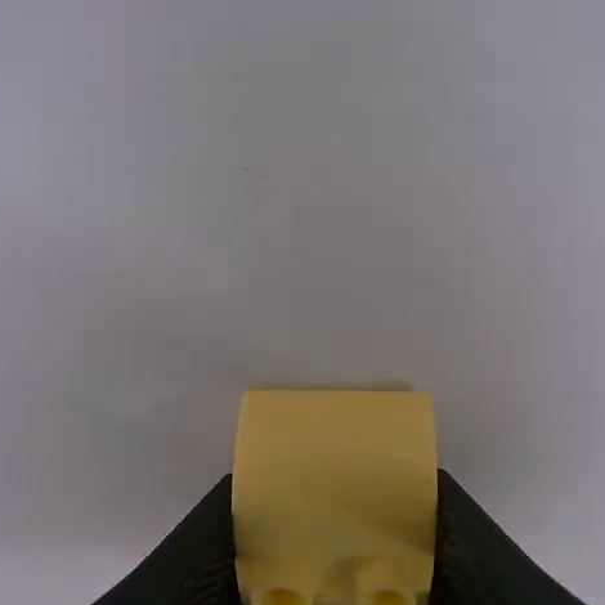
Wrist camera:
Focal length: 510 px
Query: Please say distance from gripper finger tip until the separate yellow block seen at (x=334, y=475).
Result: ~0.017 m.
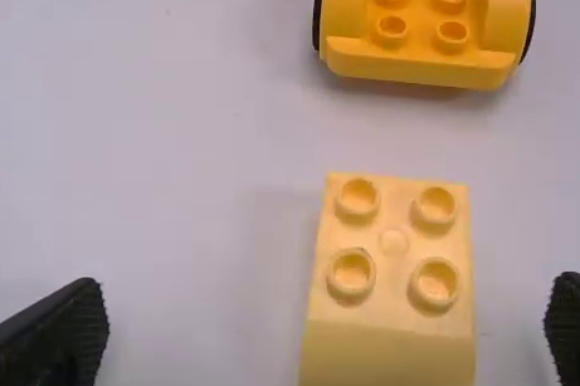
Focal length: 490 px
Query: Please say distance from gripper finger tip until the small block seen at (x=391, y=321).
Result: ~0.013 m.
